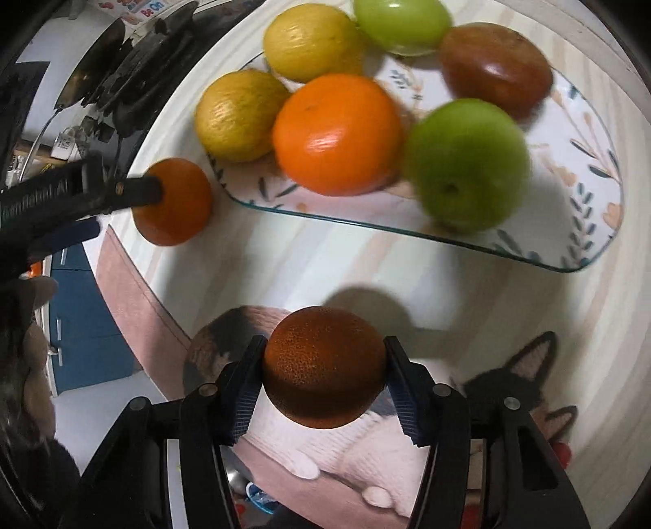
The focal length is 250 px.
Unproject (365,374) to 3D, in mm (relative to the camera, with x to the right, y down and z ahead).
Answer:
(16, 36, 88)

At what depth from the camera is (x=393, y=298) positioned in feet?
0.414

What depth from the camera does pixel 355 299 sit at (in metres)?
0.133

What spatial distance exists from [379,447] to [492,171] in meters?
0.153

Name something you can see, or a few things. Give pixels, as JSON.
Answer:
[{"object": "leaf-patterned tray", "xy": [586, 202]}]

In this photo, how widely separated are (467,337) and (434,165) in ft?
0.288

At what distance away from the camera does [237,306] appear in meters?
0.157

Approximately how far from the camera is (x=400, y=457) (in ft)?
0.393

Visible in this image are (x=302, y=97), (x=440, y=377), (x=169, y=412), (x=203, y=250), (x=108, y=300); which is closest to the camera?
(x=169, y=412)

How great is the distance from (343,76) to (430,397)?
0.128 m

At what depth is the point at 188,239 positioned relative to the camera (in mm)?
157

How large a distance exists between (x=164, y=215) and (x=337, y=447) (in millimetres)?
179

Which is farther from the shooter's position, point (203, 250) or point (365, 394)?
point (203, 250)

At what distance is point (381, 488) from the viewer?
122 mm

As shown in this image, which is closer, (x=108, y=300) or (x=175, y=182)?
(x=175, y=182)

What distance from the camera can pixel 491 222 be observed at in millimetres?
78

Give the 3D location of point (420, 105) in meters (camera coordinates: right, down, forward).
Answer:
(0.057, -0.101, 0.115)

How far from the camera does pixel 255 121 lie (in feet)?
0.335
